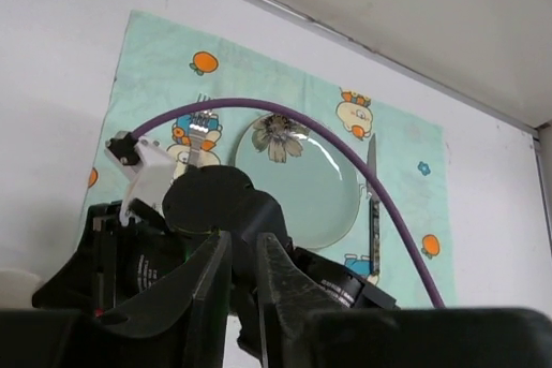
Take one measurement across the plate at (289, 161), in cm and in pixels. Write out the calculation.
True size ~ 20.2 cm
Edge pixels: (258, 119), (345, 233)
Size in pixels = sqrt((345 - 258)**2 + (233 - 119)**2) = 143 px
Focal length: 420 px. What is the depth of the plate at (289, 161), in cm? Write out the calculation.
Depth = focal length * true size / size in pixels = 420 * 20.2 / 143 = 59.3 cm
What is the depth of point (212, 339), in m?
0.113
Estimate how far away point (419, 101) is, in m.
0.767
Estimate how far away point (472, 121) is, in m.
0.820
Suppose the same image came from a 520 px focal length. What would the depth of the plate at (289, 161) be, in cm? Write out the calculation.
Depth = focal length * true size / size in pixels = 520 * 20.2 / 143 = 73.5 cm
